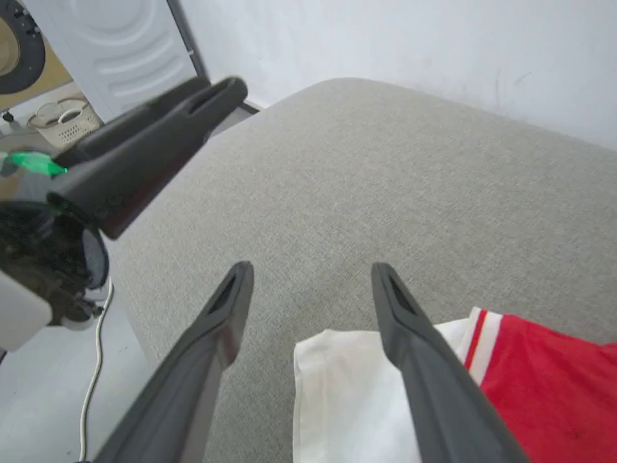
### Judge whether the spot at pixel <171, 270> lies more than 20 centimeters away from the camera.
Yes.

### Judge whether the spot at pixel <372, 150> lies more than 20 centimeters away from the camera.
Yes.

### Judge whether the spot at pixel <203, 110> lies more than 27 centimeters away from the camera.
No.

